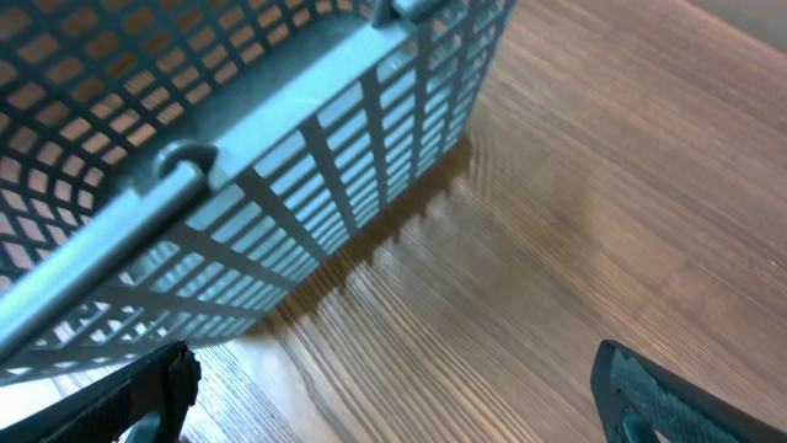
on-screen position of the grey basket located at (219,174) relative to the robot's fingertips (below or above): above
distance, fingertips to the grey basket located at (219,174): 86 millimeters
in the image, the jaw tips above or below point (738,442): above
